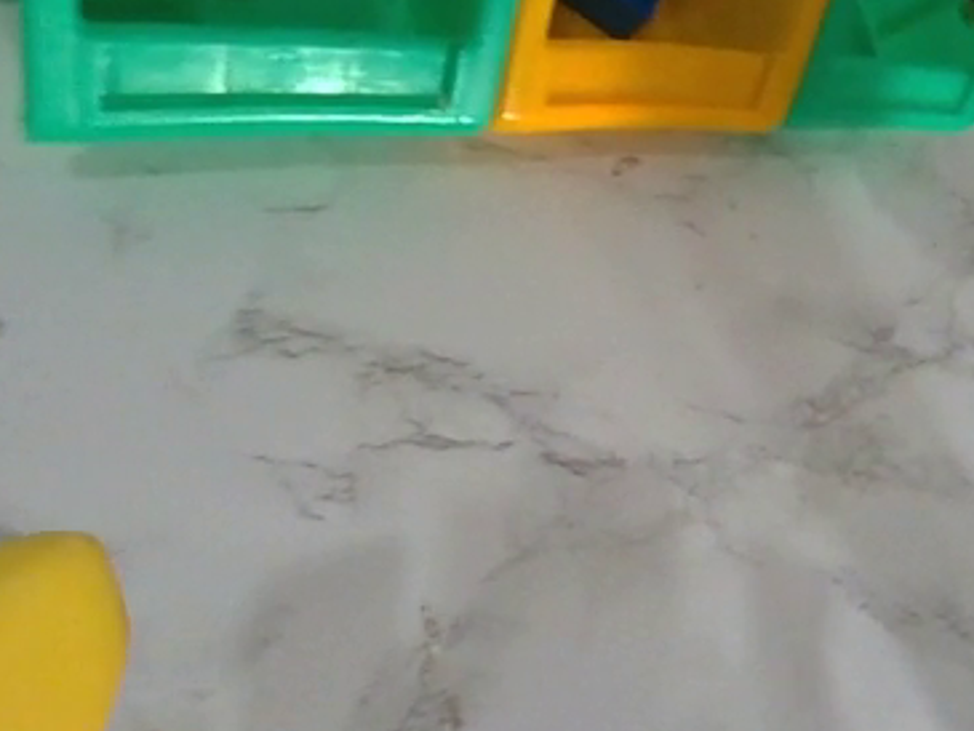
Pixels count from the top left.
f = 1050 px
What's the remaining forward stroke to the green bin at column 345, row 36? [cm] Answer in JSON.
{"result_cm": 19.4}
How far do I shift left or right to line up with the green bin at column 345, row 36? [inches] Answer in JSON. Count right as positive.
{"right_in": -3.1}
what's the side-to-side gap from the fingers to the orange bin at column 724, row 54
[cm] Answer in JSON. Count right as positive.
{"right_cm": 2.4}
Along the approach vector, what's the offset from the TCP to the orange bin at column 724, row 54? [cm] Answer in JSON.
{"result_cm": 27.1}
